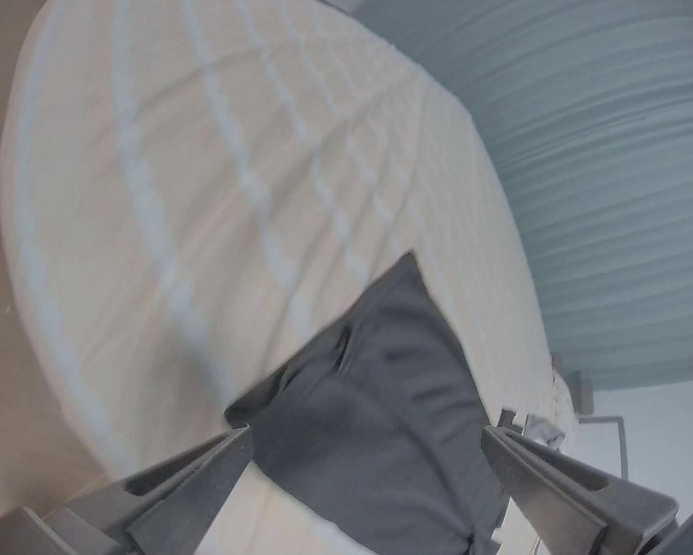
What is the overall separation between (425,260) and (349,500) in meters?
0.294

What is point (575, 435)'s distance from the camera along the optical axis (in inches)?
37.77

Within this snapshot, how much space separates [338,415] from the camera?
173 millimetres

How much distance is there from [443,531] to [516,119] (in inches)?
69.56

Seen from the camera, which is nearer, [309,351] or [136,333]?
[136,333]

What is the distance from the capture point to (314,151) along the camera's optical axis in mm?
240

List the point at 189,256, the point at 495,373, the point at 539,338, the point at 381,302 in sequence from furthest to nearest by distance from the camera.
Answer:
1. the point at 539,338
2. the point at 495,373
3. the point at 381,302
4. the point at 189,256

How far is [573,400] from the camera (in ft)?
3.803

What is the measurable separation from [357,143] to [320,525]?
1.288ft

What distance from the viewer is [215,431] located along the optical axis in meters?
0.122

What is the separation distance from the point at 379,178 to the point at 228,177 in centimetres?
19.4

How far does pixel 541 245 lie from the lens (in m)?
1.269

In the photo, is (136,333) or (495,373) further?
(495,373)

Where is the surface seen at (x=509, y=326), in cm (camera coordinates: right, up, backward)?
(43.3, -12.1, -57.3)

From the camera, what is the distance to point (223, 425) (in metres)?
0.126

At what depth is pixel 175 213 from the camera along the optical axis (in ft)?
0.462

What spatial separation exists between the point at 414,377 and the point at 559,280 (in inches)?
63.67

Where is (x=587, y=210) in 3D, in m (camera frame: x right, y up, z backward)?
(1.343, 0.434, -1.030)

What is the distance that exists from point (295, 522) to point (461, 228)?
1.702 feet

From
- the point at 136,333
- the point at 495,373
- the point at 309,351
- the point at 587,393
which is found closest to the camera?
the point at 136,333

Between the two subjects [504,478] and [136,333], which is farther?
[136,333]

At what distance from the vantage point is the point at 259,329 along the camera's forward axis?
0.160m

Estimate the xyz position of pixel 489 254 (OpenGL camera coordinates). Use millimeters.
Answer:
(360, 66, -578)
